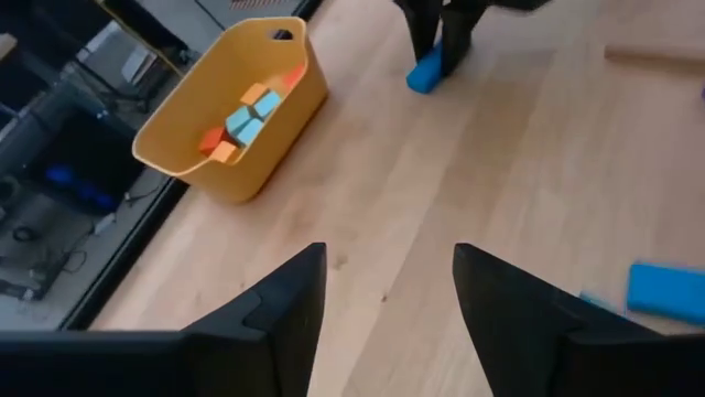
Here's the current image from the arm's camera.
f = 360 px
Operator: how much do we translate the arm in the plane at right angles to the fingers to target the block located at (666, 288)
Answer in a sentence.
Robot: The sideways and vertical offset from the gripper's axis to the block located at (666, 288) is 6.0 in right and 2.0 in down.
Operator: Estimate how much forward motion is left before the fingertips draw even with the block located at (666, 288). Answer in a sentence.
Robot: The fingertips would come level with the block located at (666, 288) after a forward move of 2.5 in.
